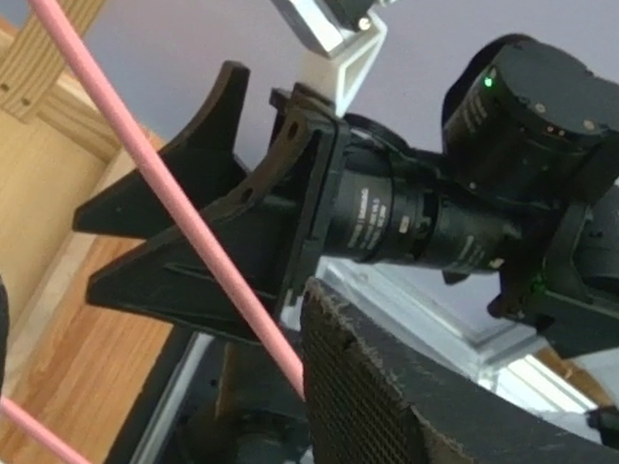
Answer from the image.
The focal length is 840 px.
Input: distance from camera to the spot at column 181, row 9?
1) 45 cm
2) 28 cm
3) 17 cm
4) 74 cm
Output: 4)
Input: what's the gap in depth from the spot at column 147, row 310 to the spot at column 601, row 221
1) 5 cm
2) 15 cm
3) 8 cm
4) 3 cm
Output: 3)
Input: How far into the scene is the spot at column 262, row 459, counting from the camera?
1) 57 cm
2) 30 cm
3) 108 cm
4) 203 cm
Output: 1)
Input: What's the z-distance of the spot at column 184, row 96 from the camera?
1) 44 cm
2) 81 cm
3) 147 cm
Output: 2)
